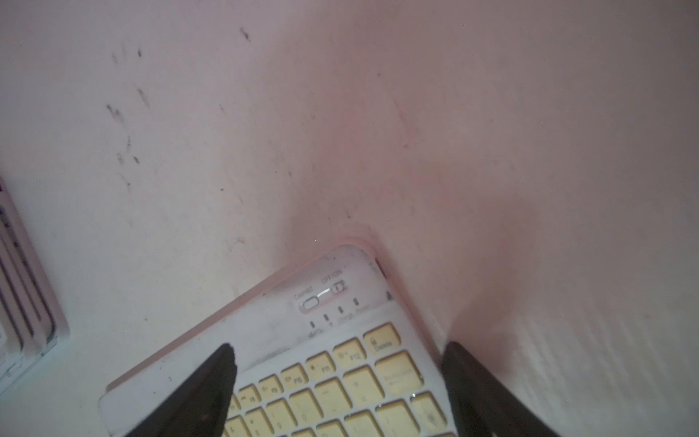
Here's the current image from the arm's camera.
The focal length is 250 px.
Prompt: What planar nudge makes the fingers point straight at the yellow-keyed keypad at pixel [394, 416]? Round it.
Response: Adjust 2 cm to the right and 2 cm down.

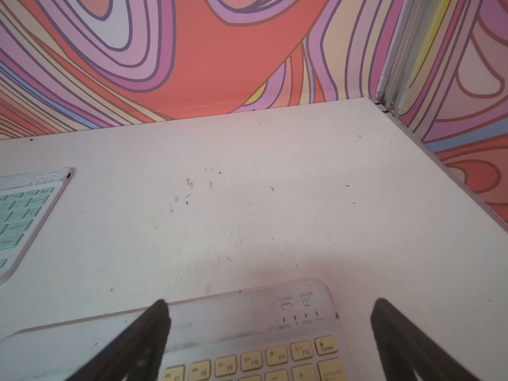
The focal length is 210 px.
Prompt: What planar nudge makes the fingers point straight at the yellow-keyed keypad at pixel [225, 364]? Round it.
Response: Adjust 3 cm to the left and 7 cm down.

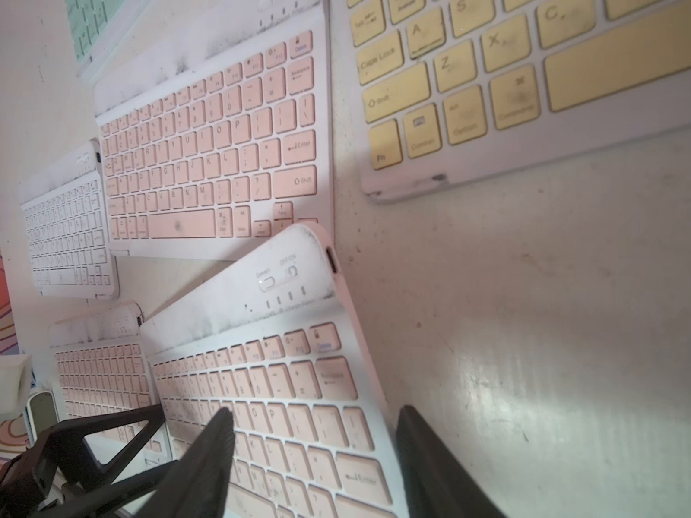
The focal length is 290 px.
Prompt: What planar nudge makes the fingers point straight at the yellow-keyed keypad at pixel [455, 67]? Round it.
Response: Adjust 6 cm to the right and 10 cm up.

